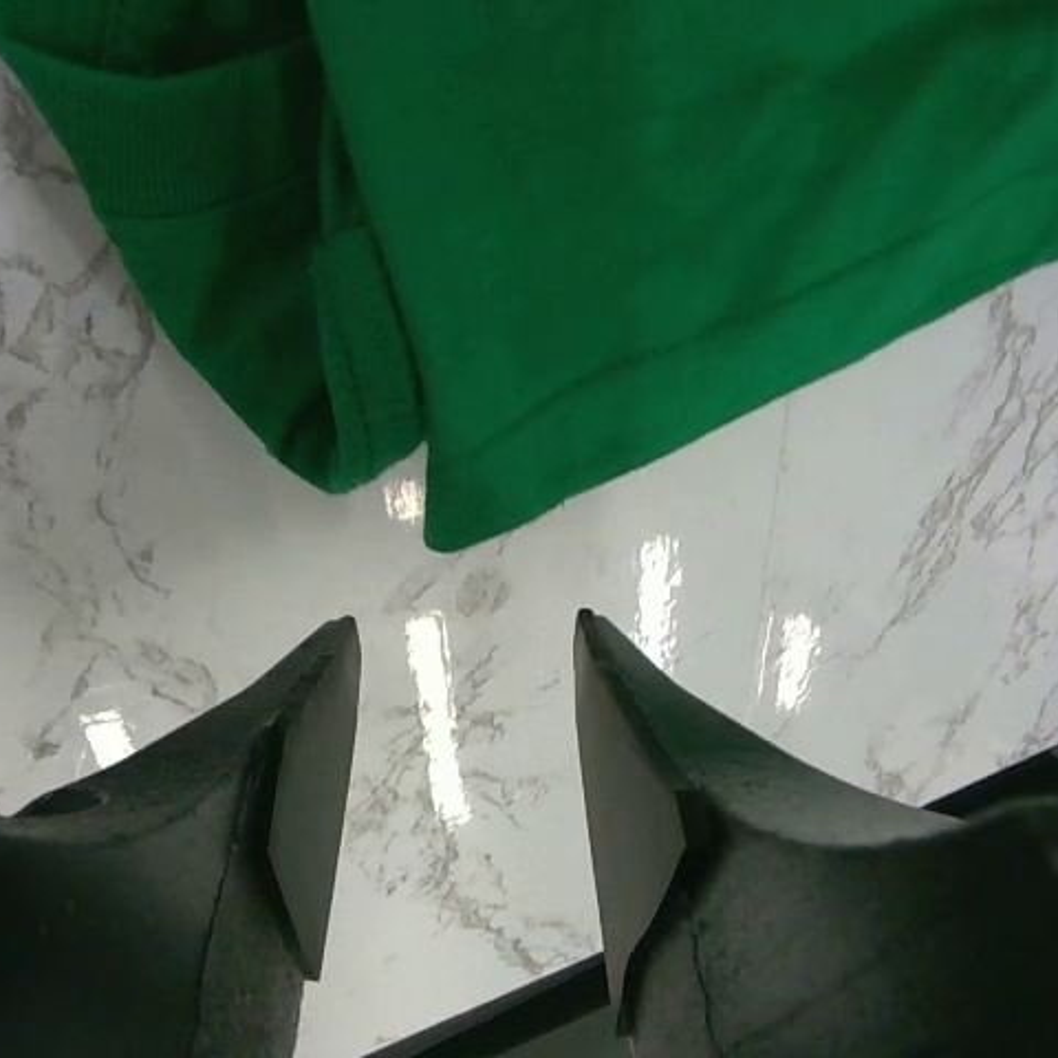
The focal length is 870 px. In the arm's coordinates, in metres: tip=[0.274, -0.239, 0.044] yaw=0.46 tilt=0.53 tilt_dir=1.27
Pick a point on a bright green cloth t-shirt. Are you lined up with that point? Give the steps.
Bright green cloth t-shirt: pixel (530, 236)
Spot straight below the gripper: (399, 547)
Offset right in the picture ≈ 0.016 m
Offset up in the picture ≈ 0.064 m
Picture right, in the arm's axes = (cos(yaw), sin(yaw)) = (cos(0.46), sin(0.46)) = (0.896, 0.444)
Picture up, in the arm's axes = (-sin(yaw), cos(yaw)) = (-0.444, 0.896)
Move = offset right * picture right + offset up * picture up = 0.016 * (0.896, 0.444) + 0.064 * (-0.444, 0.896) = (-0.014, 0.064) m
Target = tip + move = (0.274, -0.239) + (-0.014, 0.064) = (0.260, -0.175) m
Distance to move = sqrt((-0.014)^2 + 0.064^2) = 0.066 m
Lined up (within 0.02 m)? 0.066 >= 0.02, so no
